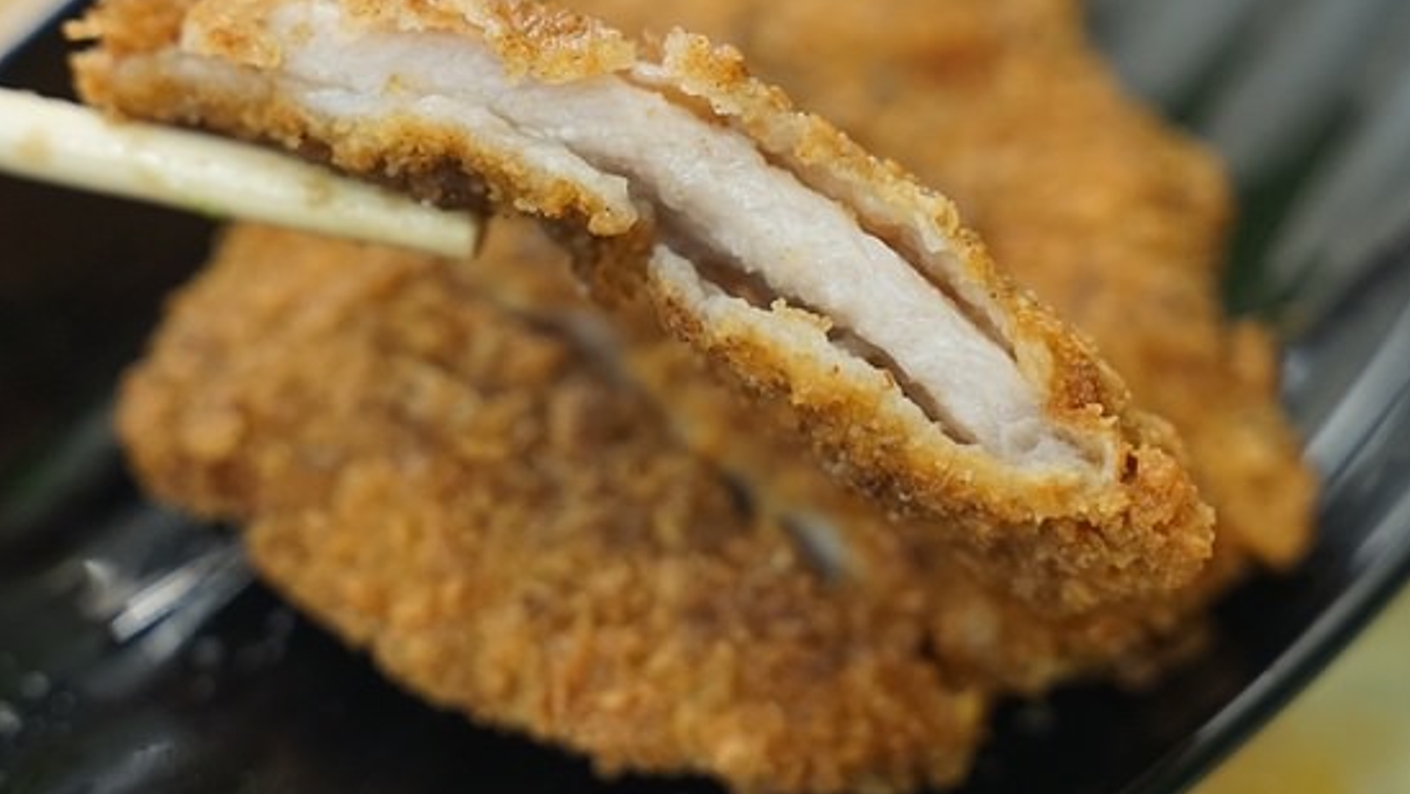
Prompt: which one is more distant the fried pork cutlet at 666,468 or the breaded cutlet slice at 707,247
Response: the fried pork cutlet

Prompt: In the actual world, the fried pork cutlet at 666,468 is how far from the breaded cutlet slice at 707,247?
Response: 4.8 cm

